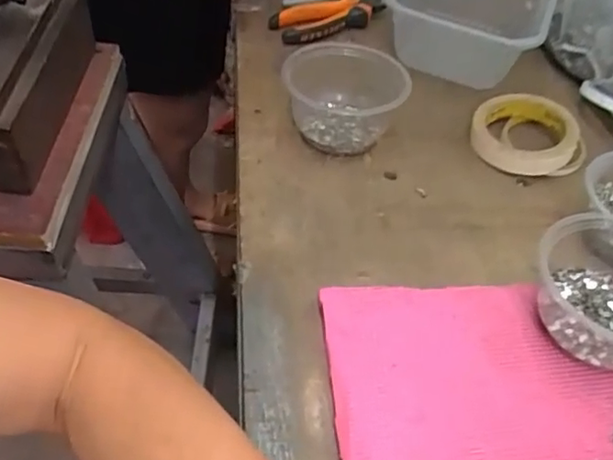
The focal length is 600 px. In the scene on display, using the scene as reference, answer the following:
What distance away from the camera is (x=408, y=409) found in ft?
1.281

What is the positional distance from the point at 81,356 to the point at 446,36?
457 millimetres

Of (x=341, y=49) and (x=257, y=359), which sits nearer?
(x=257, y=359)

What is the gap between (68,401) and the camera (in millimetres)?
312

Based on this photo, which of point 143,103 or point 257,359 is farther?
point 143,103

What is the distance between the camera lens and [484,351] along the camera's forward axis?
0.423 m

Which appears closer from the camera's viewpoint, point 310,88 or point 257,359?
point 257,359

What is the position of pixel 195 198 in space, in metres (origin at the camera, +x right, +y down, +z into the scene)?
(-0.249, -0.070, 1.361)

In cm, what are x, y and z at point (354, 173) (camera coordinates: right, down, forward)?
(4.4, -5.1, 55.0)

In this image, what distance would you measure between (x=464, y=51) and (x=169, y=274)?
2.145 ft

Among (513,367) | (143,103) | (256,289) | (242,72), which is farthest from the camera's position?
(143,103)

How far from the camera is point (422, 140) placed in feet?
1.916

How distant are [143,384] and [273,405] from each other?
108 millimetres

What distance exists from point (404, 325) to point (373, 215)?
0.389 feet

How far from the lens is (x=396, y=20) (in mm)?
612

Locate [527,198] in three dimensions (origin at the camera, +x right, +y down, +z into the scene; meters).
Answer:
(0.202, -0.029, 0.545)

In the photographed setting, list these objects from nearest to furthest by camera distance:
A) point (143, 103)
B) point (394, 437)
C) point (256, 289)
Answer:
1. point (394, 437)
2. point (256, 289)
3. point (143, 103)

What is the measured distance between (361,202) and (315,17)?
28.2 cm

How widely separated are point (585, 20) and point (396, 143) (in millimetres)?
286

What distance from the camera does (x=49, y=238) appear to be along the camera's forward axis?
1.728 ft

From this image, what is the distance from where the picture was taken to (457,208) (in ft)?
1.734

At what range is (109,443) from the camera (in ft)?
1.005

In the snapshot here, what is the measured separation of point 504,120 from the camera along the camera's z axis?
0.611m
